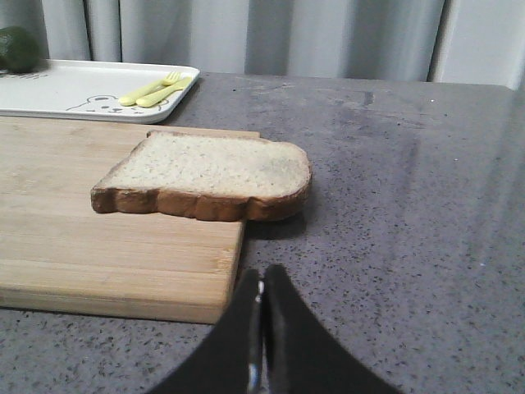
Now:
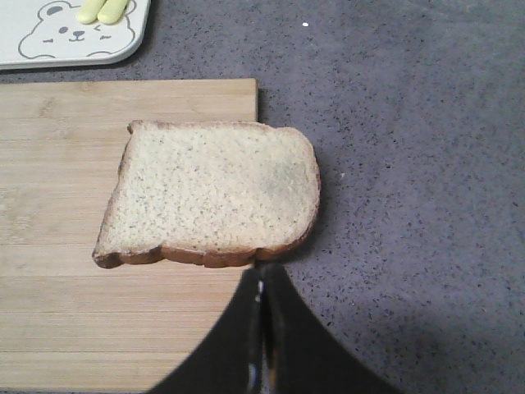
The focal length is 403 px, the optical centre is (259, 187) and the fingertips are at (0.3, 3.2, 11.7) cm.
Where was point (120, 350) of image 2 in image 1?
[92, 263]
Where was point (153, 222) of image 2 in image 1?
[155, 177]
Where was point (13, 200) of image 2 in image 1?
[26, 171]
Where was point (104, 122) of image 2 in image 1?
[125, 141]
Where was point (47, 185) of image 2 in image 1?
[61, 166]
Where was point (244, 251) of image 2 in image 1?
[237, 197]
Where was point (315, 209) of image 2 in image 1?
[306, 182]
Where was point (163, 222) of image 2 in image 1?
[164, 177]
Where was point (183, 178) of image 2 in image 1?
[188, 158]
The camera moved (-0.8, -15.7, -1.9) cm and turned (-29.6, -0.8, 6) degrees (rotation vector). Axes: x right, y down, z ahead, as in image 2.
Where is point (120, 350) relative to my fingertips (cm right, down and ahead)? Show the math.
In image 1: (92, 263)
Lens distortion: small
With the camera's turn undone = (92, 263) rotated by (29.6, 0.8, -6) degrees = (92, 67)
Disparity in y = 67 - 350 = -283 px
Pixels from centre = 67 - 187 = -120 px
Depth = (focal length * move down - pixels from centre * move ahead) / disparity = (403 * (-15.7) - (-120) * (-1.9)) / (-283) = (-6327.1 - 228) / (-283) = -6555.1 / (-283) = 23.2 cm
Right of the camera: about -8.0 cm
Down from the camera: about 9.2 cm
From the fingertips = (right, down, depth) - fingertips = (-8.0, 9.2, 23.2) - (0.3, 3.2, 11.7) = (-8.3, 6.0, 11.5) cm
Is that point where the fingertips would close? no
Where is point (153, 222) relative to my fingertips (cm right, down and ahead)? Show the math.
In image 1: (155, 177)
Lens distortion: small
With the camera's turn undone = (155, 177) rotated by (29.6, 0.8, -6) degrees = (132, -41)
Disparity in y = -41 - 222 = -263 px
Pixels from centre = -41 - 187 = -228 px
Depth = (focal length * move down - pixels from centre * move ahead) / disparity = (403 * (-15.7) - (-228) * (-1.9)) / (-263) = (-6327.1 - 433.2) / (-263) = -6760.3 / (-263) = 25.7 cm
Right of the camera = (x - centre x) * depth / focal length = (153 - 259) * 25.7 / 403 = -6.8 cm
Down from the camera = (y - centre y) * depth / focal length = (222 - 187) * 25.7 / 403 = 2.2 cm
From the fingertips = (right, down, depth) - fingertips = (-6.8, 2.2, 25.7) - (0.3, 3.2, 11.7) = (-7.1, -1.0, 14.0) cm
Is that point where the fingertips would close? no
